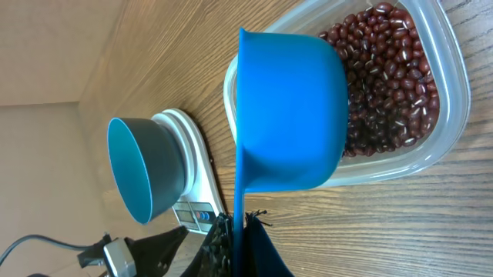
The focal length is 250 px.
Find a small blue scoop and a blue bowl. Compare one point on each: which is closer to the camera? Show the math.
Small blue scoop: at (293, 127), depth ≈ 8.9 cm
Blue bowl: at (146, 161), depth ≈ 31.4 cm
Comparison: 8.9 < 31.4
Answer: small blue scoop
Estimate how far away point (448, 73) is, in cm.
11.5
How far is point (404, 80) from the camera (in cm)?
14.3
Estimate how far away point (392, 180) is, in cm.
20.4
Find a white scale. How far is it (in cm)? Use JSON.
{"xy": [197, 208], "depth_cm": 41.1}
